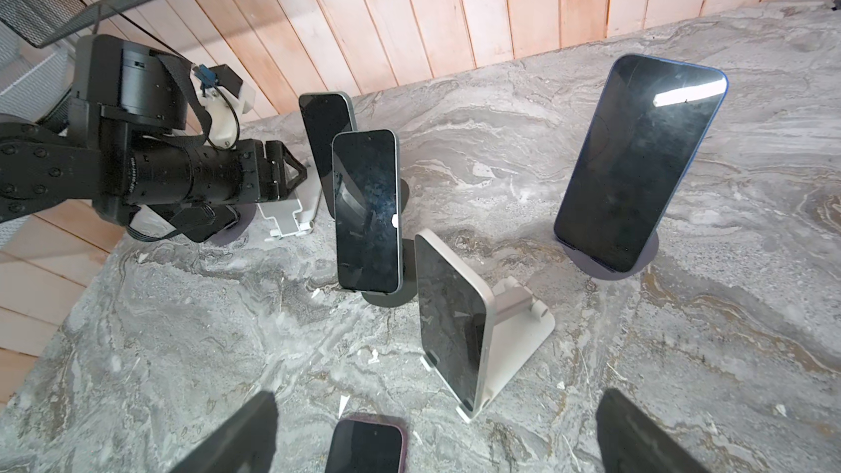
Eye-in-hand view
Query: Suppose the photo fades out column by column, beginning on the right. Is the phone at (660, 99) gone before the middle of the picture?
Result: Yes.
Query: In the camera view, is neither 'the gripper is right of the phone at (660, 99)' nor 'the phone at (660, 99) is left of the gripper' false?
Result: No.
